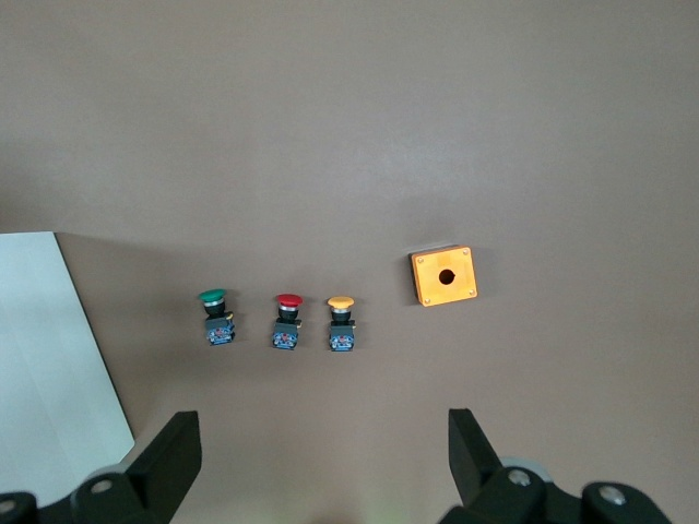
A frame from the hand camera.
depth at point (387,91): 611 millimeters
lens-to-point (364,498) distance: 683 millimeters
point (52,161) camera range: 610 millimeters
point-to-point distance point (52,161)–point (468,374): 700 millimeters
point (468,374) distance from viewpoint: 663 millimeters
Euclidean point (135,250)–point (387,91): 439 millimeters
